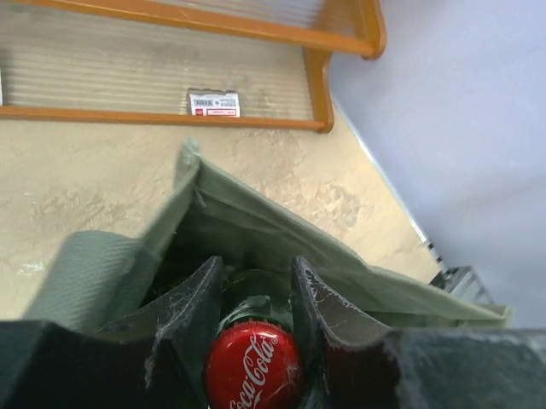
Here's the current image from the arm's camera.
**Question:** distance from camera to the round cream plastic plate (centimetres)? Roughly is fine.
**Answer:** No round cream plastic plate visible

**Question:** Is the spot at pixel <89, 62> in front of the spot at pixel <235, 379>, as seen from the camera?
**Answer:** No

**Question:** Is it more than 20cm from the camera to the red cap?
**Answer:** No

**Question:** The spot at pixel <457, 63> or the spot at pixel <53, 337>, which one's closer?
**Answer:** spot at pixel <53, 337>

